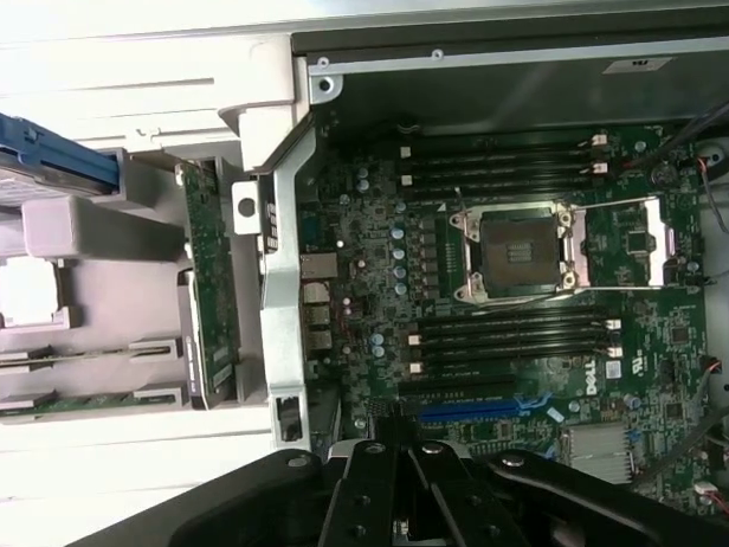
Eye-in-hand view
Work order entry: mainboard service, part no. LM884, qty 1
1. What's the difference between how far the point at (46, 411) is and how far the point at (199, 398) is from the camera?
4.8 centimetres
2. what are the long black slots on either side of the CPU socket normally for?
Holding memory (RAM) modules
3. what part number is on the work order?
The part number on the work order is LM884.
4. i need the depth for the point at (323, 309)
34.0 centimetres
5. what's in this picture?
A robot gripper is positioned over an open Dell computer chassis with its motherboard exposed, next to a tray holding computer parts.
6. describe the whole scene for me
A dark gripper reaches in from the bottom of the frame toward an open computer case with a green Dell motherboard on the right. On the left, a light-colored fixture holds several parts, including a green circuit card standing upright and a blue component. The metal edge of the case runs between the two areas.
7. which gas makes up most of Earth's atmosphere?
Nitrogen
